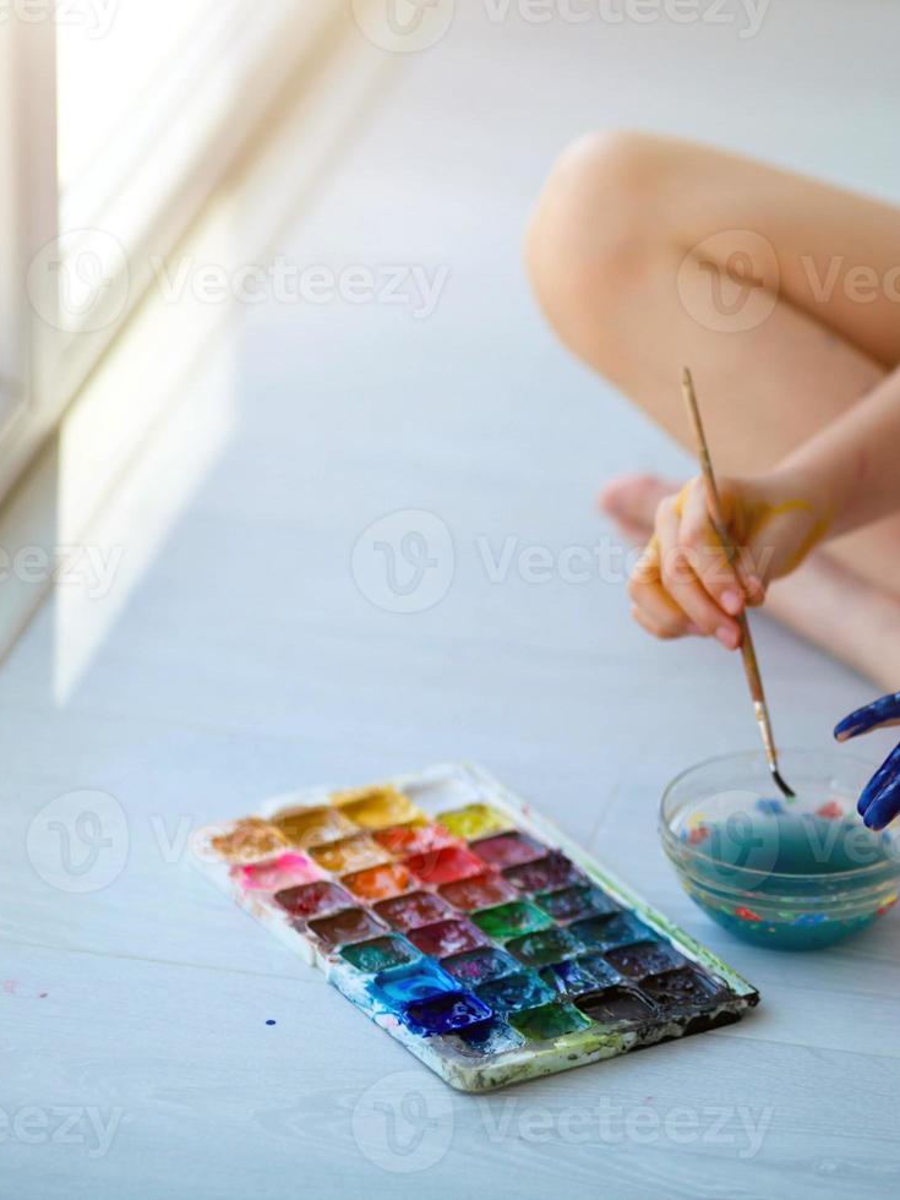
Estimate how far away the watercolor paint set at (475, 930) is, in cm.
195.8
